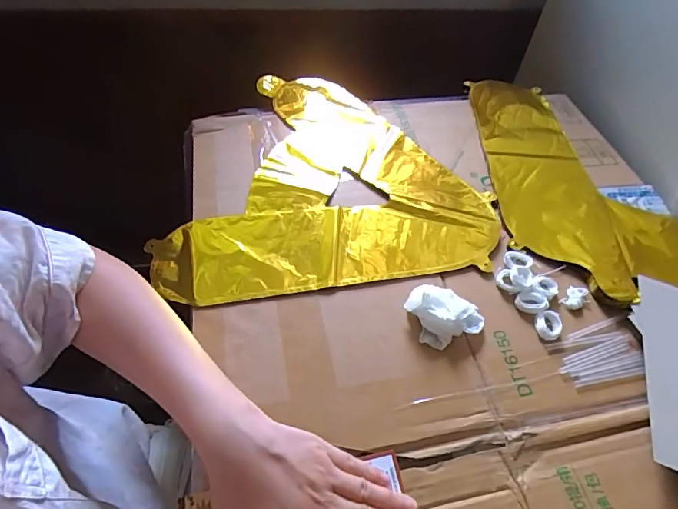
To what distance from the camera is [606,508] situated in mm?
336

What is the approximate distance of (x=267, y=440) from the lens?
0.299 metres

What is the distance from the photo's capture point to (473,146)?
1.968 feet

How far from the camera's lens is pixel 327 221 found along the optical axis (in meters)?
0.486

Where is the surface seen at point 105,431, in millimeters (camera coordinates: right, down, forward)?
(-243, 184, 454)

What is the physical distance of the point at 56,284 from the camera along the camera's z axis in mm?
314

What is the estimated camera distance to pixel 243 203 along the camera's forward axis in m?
0.503

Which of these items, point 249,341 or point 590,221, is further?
point 590,221

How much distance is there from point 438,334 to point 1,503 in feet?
1.081

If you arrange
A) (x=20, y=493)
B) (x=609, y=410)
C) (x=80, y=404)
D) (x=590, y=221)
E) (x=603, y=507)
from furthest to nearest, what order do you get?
(x=590, y=221) > (x=80, y=404) > (x=609, y=410) > (x=603, y=507) > (x=20, y=493)

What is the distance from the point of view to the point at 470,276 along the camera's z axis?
0.460 m

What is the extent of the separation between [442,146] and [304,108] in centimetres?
20.3

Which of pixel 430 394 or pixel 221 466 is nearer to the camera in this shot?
pixel 221 466

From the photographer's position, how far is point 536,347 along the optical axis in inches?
16.48

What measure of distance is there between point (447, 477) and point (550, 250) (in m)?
0.275

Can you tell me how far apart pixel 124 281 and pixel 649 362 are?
478 millimetres

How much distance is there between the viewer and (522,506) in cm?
33.3

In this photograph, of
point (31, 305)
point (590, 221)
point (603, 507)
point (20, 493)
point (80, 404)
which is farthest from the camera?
point (590, 221)

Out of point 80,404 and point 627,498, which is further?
point 80,404

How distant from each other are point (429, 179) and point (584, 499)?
359 mm

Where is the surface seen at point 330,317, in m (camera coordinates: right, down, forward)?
(-0.008, 0.061, 0.418)

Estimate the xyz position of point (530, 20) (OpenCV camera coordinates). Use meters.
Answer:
(0.399, -0.489, 0.911)

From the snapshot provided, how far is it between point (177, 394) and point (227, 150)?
36.1 cm
